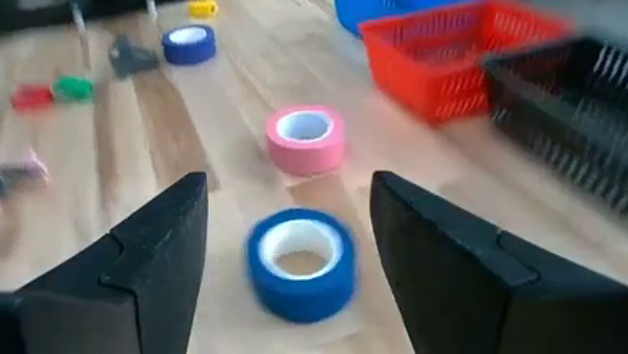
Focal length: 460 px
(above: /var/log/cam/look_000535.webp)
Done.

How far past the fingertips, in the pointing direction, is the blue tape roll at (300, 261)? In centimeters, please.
13.6 cm

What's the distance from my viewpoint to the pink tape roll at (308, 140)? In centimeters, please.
36.8 cm

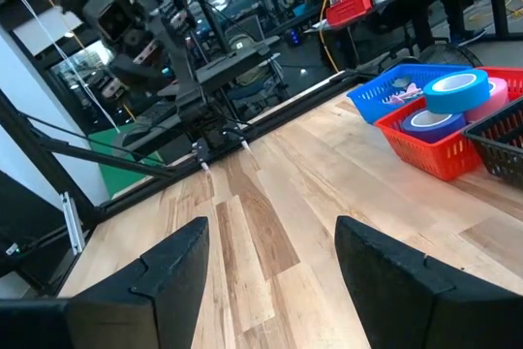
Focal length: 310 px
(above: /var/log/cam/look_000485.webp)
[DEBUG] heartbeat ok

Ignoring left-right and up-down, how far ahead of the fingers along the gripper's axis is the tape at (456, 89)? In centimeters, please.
24.5 cm

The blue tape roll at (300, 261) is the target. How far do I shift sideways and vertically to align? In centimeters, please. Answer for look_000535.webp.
right by 1.9 cm, down by 13.0 cm

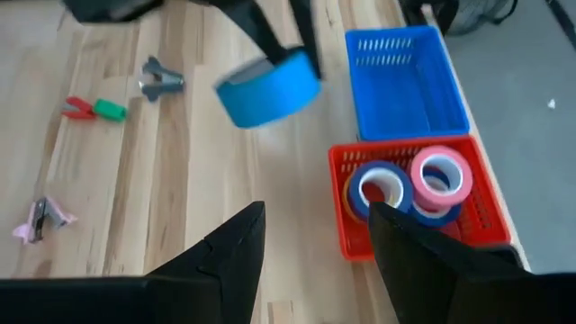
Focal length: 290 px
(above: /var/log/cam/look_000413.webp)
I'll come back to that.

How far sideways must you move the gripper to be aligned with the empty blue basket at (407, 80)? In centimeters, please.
right by 14.4 cm

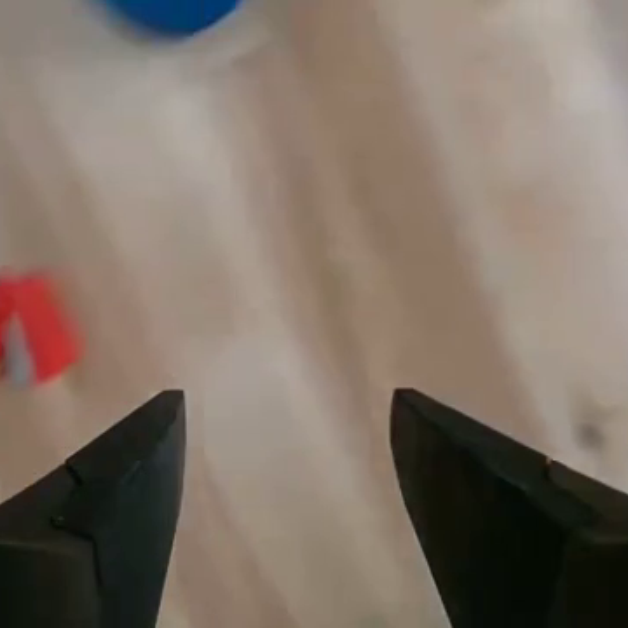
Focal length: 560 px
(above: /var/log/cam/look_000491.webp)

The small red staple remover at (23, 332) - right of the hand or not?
no

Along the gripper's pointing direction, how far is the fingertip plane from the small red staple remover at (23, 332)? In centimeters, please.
8.8 cm

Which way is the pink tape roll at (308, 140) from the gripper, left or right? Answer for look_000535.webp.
right

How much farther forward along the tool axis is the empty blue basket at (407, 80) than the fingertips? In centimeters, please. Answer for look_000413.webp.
31.2 cm

